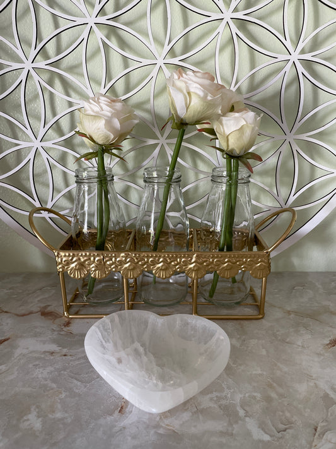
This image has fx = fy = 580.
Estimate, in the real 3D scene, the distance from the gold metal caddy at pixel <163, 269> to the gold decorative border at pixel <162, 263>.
0.7 cm.
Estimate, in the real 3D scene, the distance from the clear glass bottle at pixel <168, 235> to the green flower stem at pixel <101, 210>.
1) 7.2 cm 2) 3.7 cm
1
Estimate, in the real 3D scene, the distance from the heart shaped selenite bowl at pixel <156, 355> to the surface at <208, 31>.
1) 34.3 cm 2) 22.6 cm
1
